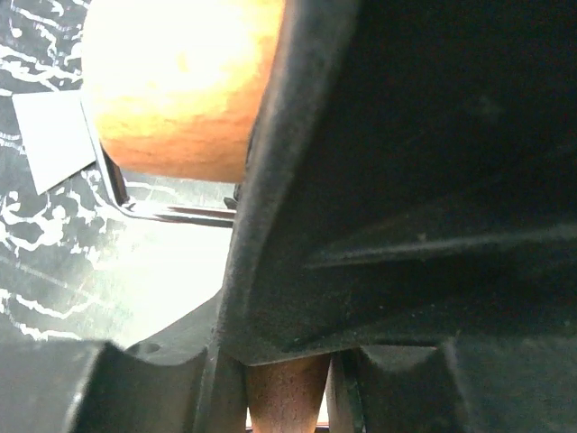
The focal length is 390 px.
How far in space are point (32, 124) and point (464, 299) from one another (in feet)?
1.00

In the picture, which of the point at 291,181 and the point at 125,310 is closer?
the point at 291,181

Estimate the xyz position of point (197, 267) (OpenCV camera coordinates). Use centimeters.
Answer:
(-5.6, 3.1, 24.0)

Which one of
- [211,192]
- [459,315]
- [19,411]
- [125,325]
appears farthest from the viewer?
[211,192]

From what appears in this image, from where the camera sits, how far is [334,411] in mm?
88

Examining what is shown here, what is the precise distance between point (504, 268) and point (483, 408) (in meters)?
0.02

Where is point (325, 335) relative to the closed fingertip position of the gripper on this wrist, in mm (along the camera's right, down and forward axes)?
(6, -1, -90)

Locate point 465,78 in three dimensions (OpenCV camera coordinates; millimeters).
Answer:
(15, -12, 32)

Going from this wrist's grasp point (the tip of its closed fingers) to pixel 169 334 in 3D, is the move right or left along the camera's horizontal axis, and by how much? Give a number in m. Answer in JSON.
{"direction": "left", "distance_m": 0.023}

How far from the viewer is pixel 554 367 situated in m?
0.03

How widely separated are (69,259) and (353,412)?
0.22 metres

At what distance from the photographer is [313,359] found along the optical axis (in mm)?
91

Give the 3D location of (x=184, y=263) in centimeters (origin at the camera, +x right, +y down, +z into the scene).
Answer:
(-6.4, 2.9, 24.0)

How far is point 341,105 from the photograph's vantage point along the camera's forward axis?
0.04m

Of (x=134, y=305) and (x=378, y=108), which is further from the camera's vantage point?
(x=134, y=305)

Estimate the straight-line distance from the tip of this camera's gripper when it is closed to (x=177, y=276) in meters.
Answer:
0.11

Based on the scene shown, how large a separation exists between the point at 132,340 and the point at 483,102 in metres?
0.23

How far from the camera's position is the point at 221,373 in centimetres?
7.0

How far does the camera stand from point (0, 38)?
0.29 metres

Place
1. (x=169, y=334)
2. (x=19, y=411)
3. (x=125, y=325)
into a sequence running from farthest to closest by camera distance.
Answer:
(x=125, y=325) > (x=169, y=334) > (x=19, y=411)

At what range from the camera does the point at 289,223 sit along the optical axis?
4.4 cm

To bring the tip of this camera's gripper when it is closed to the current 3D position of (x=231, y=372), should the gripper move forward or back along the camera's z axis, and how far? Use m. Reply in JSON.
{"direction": "back", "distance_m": 0.069}

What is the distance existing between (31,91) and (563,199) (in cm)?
33.2

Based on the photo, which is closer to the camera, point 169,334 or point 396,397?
point 396,397

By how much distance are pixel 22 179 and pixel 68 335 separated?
108 mm

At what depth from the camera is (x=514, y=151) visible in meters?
0.04

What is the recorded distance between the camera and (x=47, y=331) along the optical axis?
0.703 feet
